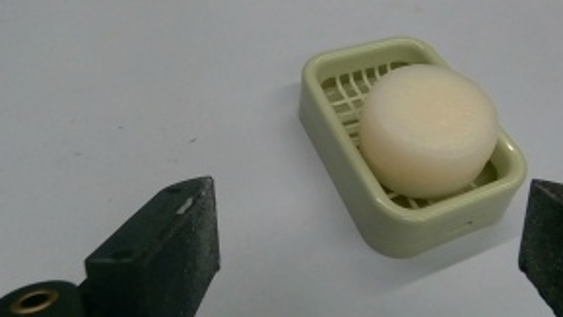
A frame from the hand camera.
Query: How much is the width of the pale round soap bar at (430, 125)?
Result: around 63 mm
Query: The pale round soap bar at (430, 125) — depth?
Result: around 191 mm
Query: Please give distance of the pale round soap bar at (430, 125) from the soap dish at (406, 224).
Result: around 46 mm
